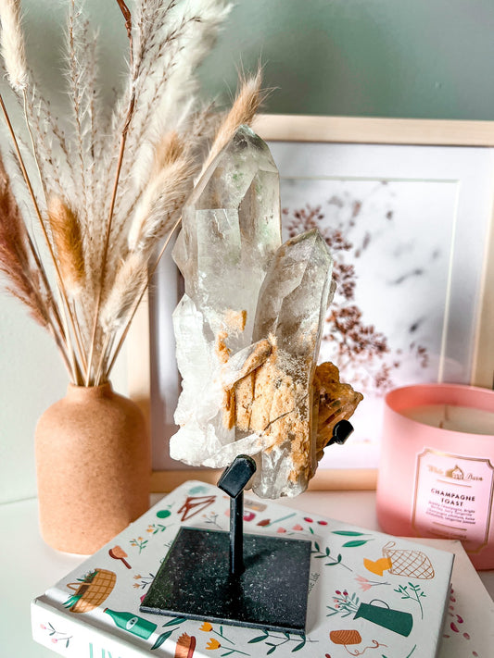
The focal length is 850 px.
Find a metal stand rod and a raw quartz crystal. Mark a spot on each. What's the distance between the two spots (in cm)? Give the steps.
Metal stand rod: at (236, 535), depth ≈ 49.2 cm
Raw quartz crystal: at (253, 329), depth ≈ 46.4 cm
Offset across the image ≈ 12.0 cm
Depth offset = 49.2 - 46.4 = 2.8 cm
Straight-line distance = √(offset across the image² + depth offset²) = √(12.0² + 2.8²) = 12.3 cm
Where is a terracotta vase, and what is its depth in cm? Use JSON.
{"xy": [91, 468], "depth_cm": 55.2}
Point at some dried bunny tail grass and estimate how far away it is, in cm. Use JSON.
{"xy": [162, 193], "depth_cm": 51.4}
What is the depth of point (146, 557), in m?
0.506
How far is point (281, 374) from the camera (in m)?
0.443
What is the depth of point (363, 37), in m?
0.603
